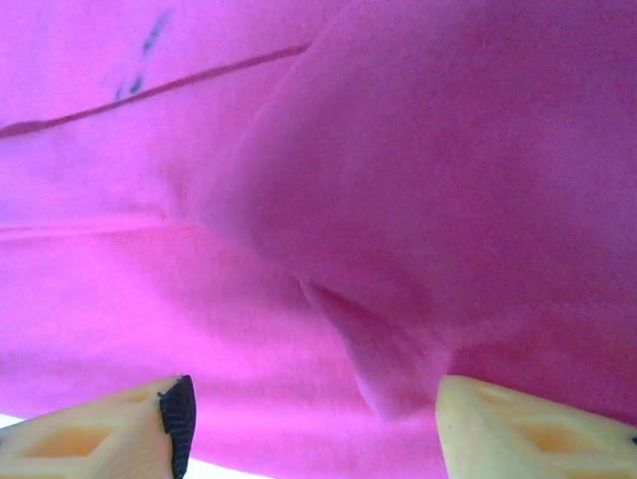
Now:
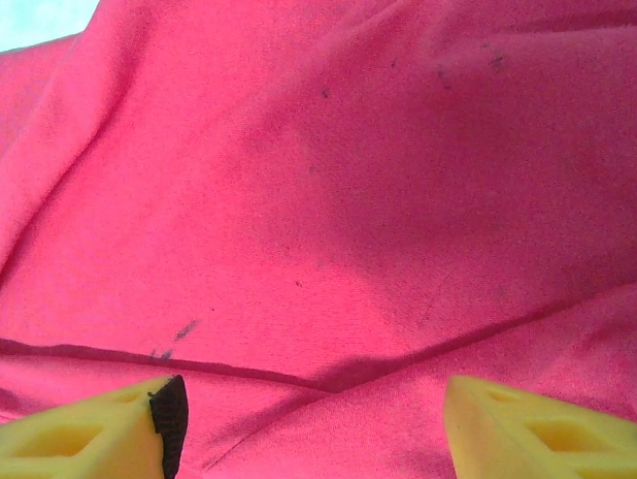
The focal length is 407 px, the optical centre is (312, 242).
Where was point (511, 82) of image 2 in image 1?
out of view
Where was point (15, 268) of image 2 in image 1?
out of view
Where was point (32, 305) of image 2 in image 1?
out of view
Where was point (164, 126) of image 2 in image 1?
out of view
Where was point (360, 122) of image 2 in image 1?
out of view
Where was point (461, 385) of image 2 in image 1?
on the gripper
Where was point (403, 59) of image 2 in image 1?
out of view
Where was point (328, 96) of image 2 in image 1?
out of view
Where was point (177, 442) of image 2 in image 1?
on the gripper
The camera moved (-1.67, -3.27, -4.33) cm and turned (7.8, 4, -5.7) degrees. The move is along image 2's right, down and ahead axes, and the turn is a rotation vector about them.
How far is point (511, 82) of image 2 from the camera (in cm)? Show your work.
Same point in image 1: out of view, so can't triangulate
Depth by eye ≈ 12.8 cm
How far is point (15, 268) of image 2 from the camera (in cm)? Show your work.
Same point in image 1: out of view, so can't triangulate
Depth by eye ≈ 21.7 cm
